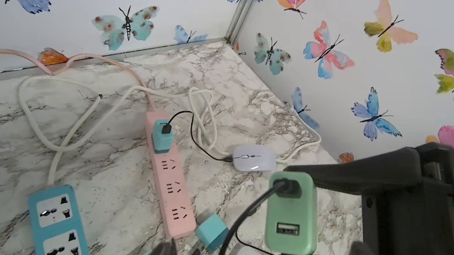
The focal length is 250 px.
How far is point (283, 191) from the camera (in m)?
0.14
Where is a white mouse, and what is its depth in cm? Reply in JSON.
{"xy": [253, 158], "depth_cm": 56.2}
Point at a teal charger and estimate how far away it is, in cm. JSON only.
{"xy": [161, 140], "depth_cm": 43.4}
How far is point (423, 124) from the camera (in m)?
0.65
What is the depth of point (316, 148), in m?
0.73
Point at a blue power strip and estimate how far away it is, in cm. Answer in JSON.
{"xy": [62, 253], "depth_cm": 31.2}
